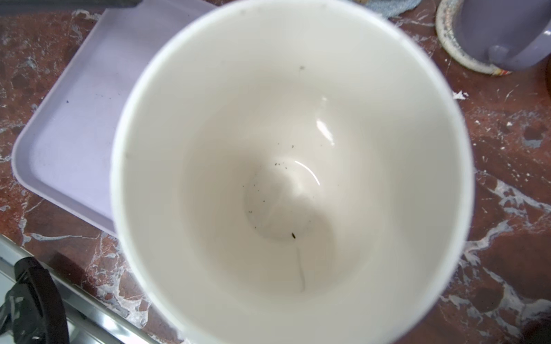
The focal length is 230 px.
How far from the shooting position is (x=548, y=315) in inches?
7.43

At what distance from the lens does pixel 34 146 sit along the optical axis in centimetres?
21.5

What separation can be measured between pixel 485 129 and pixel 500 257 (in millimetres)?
109

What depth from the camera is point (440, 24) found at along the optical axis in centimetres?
24.5

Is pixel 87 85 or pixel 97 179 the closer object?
pixel 97 179

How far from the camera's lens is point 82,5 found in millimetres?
95

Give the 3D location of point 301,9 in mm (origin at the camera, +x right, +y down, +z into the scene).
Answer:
(7, -38, 60)

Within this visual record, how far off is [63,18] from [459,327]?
47.0 cm

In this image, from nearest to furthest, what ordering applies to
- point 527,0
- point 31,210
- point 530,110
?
point 527,0, point 31,210, point 530,110

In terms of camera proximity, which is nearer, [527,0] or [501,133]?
[527,0]

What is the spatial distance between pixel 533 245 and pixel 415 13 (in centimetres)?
23.6

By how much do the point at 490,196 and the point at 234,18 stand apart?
10.23 inches

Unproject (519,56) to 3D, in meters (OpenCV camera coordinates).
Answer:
(0.179, -0.079, 0.177)

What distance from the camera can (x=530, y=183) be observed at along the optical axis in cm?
21.4

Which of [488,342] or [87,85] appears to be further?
[87,85]

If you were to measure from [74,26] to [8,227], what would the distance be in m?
0.200

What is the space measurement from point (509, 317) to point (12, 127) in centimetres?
47.2

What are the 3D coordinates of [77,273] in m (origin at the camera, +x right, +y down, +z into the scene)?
(-0.168, 0.082, 0.195)

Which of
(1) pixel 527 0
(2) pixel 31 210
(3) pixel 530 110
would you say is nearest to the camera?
(1) pixel 527 0

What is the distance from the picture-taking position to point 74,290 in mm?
192

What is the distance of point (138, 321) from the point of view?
0.611 feet

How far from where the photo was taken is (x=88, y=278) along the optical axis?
0.194 meters

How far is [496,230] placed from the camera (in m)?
0.205
